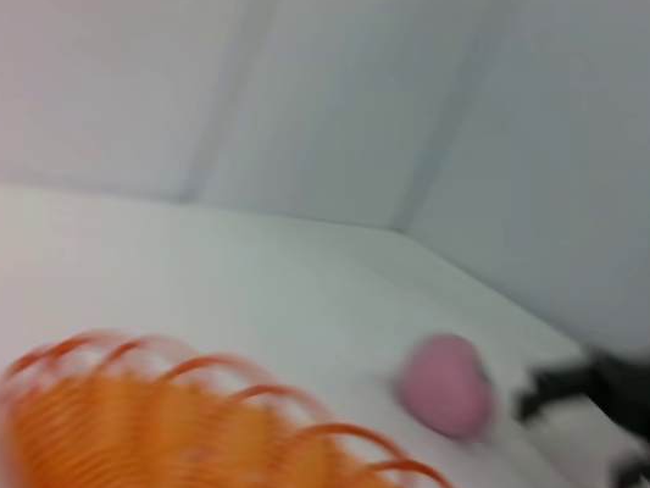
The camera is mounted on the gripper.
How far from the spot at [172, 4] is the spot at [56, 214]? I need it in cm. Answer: approximately 18.3 centimeters
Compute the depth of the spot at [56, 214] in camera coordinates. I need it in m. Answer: approximately 0.505 meters
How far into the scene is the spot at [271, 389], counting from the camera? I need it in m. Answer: approximately 0.371 meters
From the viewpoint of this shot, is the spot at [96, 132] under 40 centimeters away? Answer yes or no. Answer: no
